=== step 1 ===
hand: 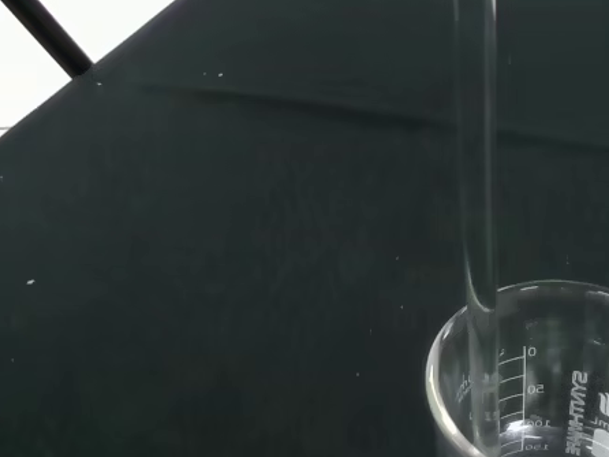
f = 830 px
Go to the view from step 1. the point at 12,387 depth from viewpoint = 355 millimetres
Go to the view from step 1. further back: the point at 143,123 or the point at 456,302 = the point at 143,123
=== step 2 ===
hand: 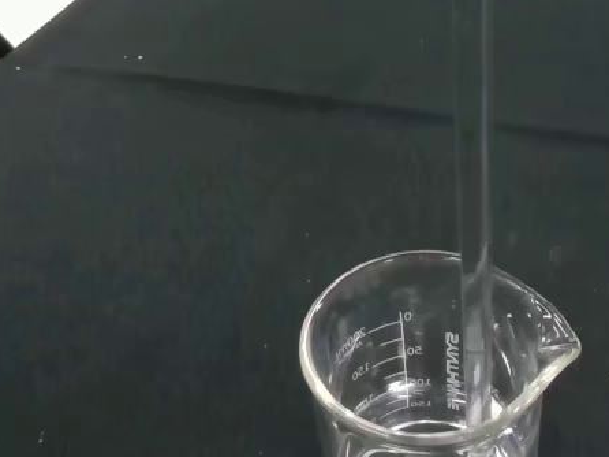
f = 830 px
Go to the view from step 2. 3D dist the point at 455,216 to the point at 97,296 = 172 millimetres
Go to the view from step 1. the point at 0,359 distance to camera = 369 millimetres
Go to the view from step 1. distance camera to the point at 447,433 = 193 millimetres
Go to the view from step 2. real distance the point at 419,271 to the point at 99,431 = 157 millimetres
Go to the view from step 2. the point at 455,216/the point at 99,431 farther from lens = the point at 455,216
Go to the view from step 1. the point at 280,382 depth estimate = 337 millimetres
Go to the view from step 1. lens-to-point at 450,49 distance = 527 millimetres
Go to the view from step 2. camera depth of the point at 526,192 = 409 millimetres
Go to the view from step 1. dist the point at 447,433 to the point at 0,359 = 240 millimetres
